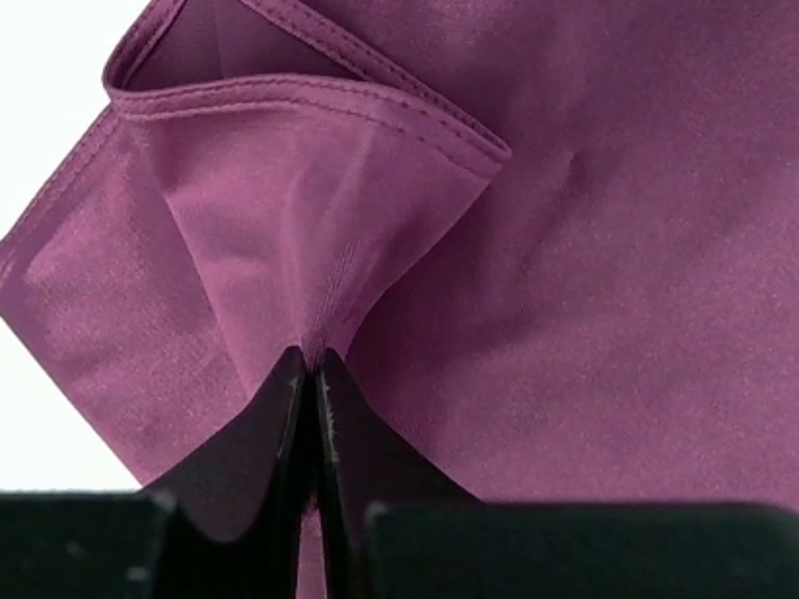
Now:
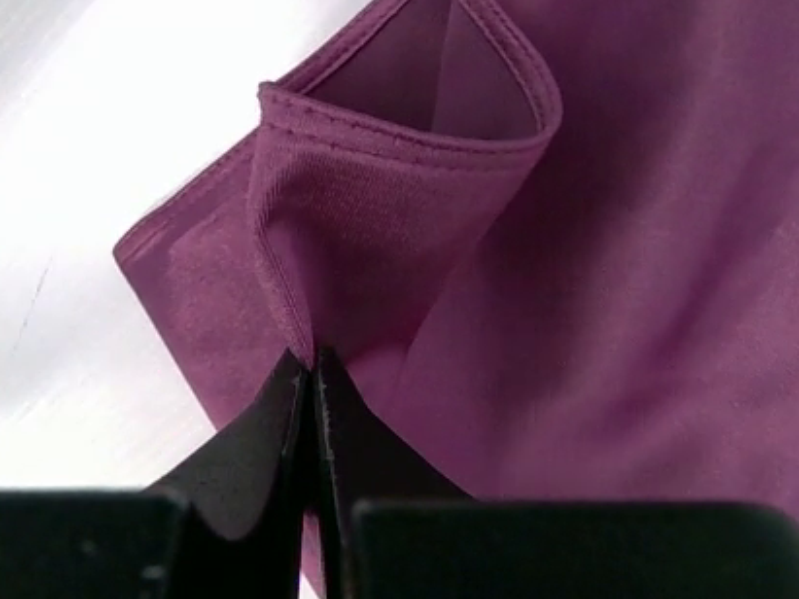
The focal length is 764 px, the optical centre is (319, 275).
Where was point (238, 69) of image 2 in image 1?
[49, 79]
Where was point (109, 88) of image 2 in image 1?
out of view
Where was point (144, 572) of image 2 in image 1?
on the gripper
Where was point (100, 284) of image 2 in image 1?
out of view
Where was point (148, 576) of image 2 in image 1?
on the gripper
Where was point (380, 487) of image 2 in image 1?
on the gripper
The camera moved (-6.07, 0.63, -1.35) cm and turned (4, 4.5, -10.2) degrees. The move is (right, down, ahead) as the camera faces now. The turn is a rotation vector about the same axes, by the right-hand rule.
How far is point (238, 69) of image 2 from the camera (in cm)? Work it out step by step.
Match in image 1: (49, 79)
Lens distortion: small
With the camera's turn undone = (49, 79) rotated by (-4, -4.5, 10.2) degrees = (21, 80)
Disparity in x = 21 - 238 = -217 px
Pixels from centre = 21 - 319 = -298 px
Depth = (focal length * move right - pixels from centre * move ahead) / disparity = (764 * (-6.07) - (-298) * (-1.35)) / (-217) = (-4637.48 - 402.3) / (-217) = -5039.78 / (-217) = 23.2 cm
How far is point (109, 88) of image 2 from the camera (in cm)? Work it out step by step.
Match in image 1: out of view, so can't triangulate
Depth: about 24.4 cm
